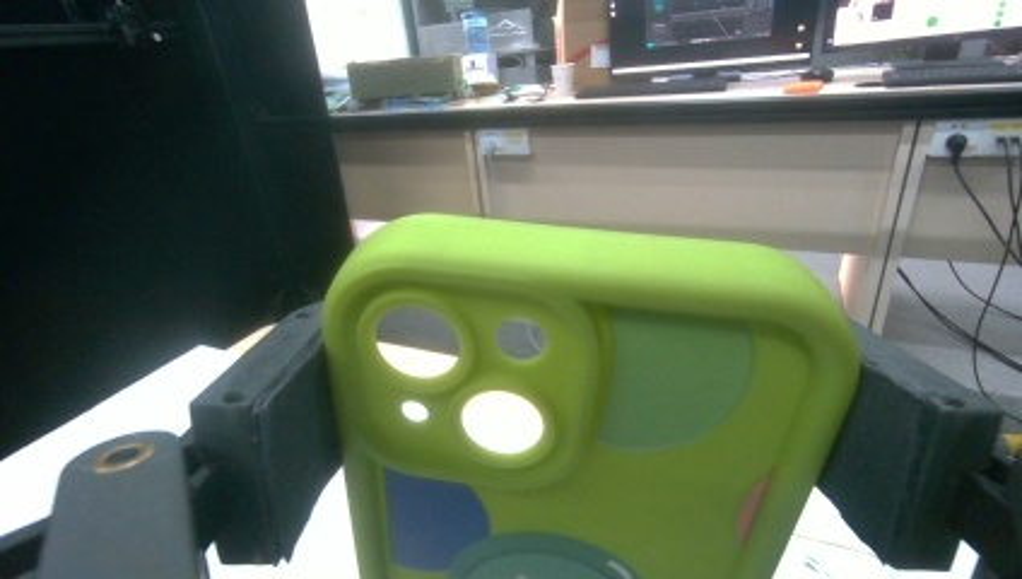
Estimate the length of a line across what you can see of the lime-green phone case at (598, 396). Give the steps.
Actual span ≈ 7.7 cm
Edge pixels: (336, 396), (849, 396)
Span in pixels = 849 − 336 = 513 px
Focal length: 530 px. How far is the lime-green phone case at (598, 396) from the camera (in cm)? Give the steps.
Distance = focal length × actual span / span in pixels = 530 × 7.7 / 513 = 8.0 cm
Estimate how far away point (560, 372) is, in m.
0.08
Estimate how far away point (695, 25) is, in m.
1.60
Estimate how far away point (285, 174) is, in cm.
143.5
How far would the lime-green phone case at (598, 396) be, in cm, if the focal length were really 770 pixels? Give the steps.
Distance = focal length × actual span / span in pixels = 770 × 7.7 / 513 = 11.6 cm
